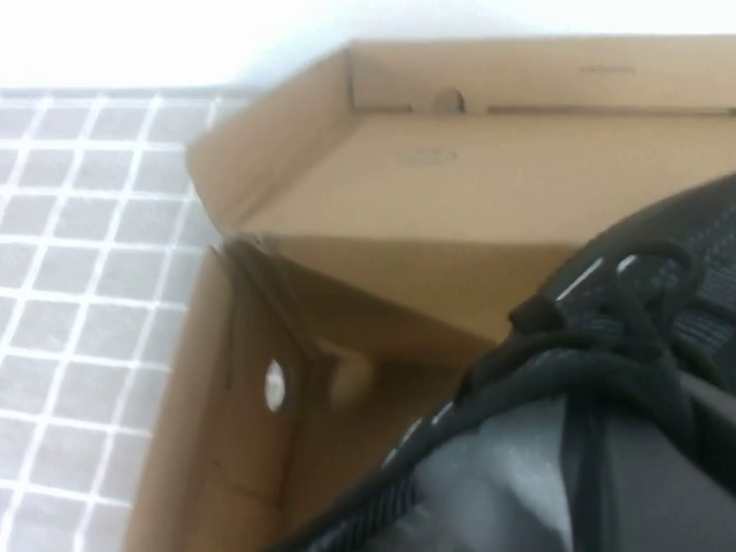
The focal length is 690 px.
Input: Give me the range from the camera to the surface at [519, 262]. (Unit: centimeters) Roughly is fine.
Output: 26 centimeters
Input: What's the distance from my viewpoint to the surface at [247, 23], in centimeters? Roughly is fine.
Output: 46 centimeters
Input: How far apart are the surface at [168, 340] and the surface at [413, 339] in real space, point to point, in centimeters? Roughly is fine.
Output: 17 centimeters
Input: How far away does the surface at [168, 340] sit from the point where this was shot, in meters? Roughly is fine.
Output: 0.43 meters
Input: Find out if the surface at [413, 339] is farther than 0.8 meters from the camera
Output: no
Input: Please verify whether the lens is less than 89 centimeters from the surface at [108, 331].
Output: yes
